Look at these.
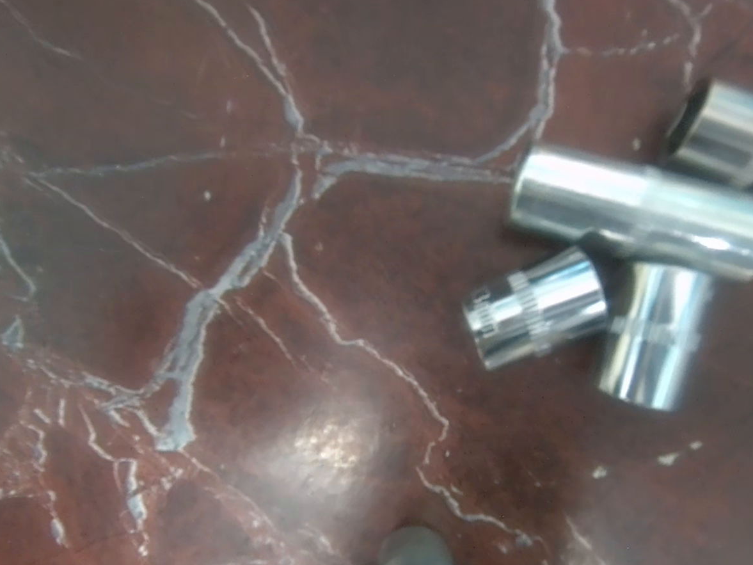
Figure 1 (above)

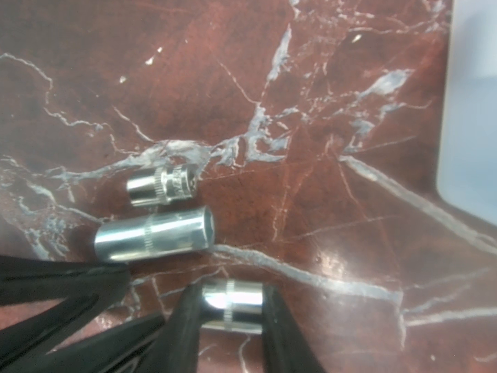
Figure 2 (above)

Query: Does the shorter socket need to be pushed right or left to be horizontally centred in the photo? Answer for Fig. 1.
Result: left
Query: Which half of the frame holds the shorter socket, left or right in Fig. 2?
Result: left
